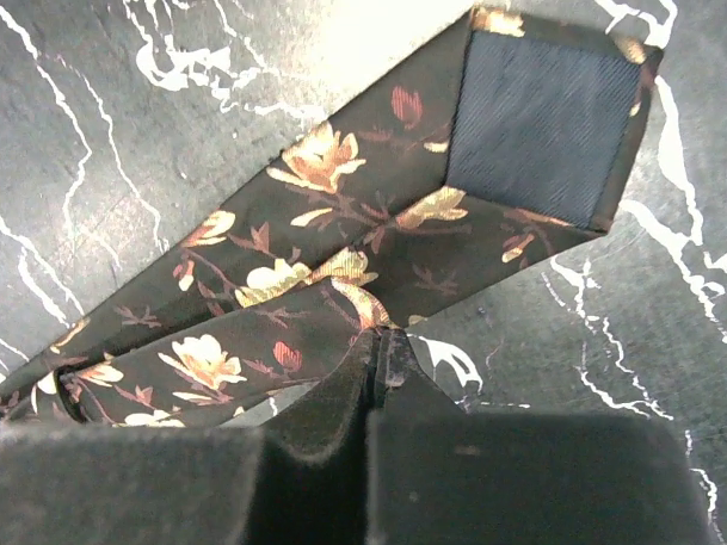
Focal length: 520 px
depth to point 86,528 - 0.031 m
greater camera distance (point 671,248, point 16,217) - point 16,217
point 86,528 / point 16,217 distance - 0.210 m
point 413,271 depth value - 0.184 m
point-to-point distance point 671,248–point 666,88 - 0.053 m
